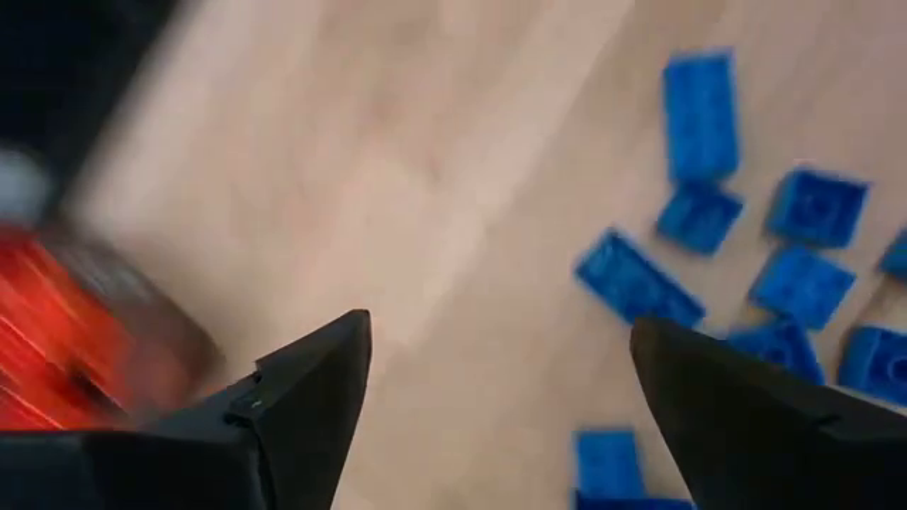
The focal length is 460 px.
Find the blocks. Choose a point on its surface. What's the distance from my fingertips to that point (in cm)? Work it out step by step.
Where the fingertips would meet: pixel (499, 339), depth ≈ 11.0 cm
Blocks: pixel (794, 285), depth ≈ 23.0 cm
Forward = object depth - fingertip depth = 23.0 - 11.0 = 12.0 cm
Right of the fingertips ≈ 16.0 cm
Down from the fingertips ≈ -0.6 cm
Total distance = √(forward² + right² + down²) = √(12.0² + 16.0² + (-0.6)²) = 20.0 cm
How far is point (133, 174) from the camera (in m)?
0.36
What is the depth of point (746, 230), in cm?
25.2
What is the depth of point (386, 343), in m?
0.30
